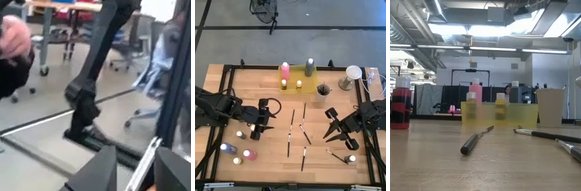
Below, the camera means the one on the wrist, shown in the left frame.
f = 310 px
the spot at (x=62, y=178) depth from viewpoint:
2.16 m
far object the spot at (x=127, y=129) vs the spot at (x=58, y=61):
The spot at (x=58, y=61)
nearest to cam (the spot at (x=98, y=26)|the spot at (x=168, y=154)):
The spot at (x=168, y=154)
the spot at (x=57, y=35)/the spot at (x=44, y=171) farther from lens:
The spot at (x=57, y=35)
